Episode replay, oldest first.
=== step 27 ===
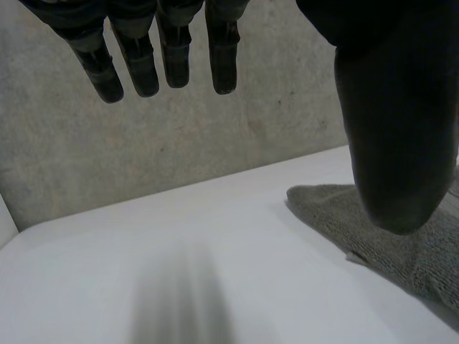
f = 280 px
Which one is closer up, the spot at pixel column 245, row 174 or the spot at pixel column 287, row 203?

the spot at pixel column 287, row 203

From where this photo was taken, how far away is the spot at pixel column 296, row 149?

around 0.747 m

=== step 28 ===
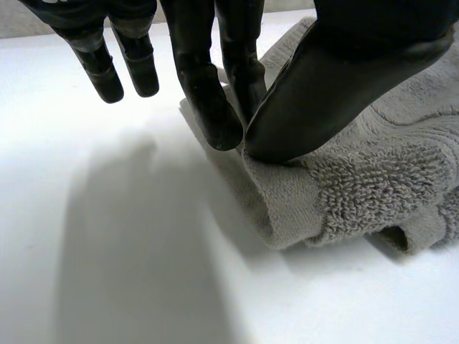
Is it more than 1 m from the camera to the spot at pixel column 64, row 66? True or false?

false

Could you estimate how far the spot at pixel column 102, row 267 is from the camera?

around 0.221 m

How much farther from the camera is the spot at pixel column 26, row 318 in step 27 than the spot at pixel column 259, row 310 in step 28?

0.119 m

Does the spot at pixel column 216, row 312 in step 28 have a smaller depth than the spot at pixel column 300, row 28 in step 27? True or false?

true

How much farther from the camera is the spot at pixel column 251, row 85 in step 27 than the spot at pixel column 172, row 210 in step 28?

0.417 m

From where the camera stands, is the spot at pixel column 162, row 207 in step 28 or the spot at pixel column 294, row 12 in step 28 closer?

the spot at pixel column 162, row 207 in step 28

